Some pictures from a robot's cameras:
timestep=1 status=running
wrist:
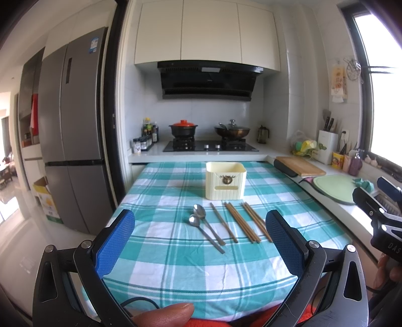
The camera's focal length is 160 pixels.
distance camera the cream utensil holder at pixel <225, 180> Approximately 0.604m.
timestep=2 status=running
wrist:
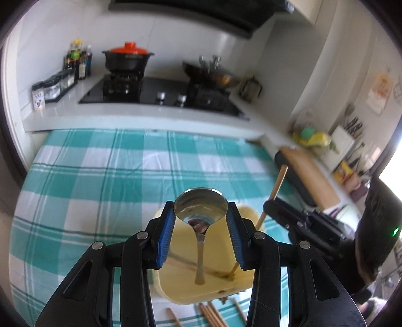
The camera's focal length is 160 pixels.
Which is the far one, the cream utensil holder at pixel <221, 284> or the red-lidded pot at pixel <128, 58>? The red-lidded pot.
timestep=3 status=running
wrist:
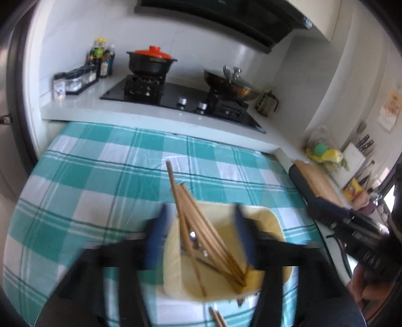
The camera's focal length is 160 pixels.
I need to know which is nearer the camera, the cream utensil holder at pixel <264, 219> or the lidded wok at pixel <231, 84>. The cream utensil holder.
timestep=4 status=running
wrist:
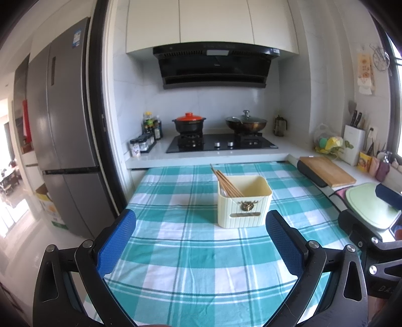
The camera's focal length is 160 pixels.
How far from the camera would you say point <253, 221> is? Approximately 0.454m.
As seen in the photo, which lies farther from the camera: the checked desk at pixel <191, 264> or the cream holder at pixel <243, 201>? The cream holder.
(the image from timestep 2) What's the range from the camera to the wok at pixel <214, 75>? Approximately 0.587m.
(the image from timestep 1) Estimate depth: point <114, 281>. Approximately 0.252m.
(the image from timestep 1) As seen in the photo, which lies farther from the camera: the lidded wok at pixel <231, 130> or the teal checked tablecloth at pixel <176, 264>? The lidded wok.
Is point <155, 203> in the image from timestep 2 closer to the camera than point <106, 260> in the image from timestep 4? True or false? False.
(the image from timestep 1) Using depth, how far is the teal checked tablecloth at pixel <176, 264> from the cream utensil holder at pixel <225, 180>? Approximately 0.370m.
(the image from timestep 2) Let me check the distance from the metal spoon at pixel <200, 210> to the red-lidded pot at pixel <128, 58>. Approximately 0.675m.
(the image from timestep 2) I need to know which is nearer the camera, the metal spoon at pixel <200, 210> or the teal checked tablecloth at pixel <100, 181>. The metal spoon.
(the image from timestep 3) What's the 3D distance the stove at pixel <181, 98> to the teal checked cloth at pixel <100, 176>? Approximately 0.437m.
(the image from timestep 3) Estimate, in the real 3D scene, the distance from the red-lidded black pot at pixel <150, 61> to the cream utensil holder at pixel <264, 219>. Approximately 0.692m.
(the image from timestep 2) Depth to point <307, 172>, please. Approximately 0.501m.
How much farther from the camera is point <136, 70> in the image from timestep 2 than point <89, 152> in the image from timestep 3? 0.216m.
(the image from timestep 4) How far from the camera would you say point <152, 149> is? Approximately 1.073m.
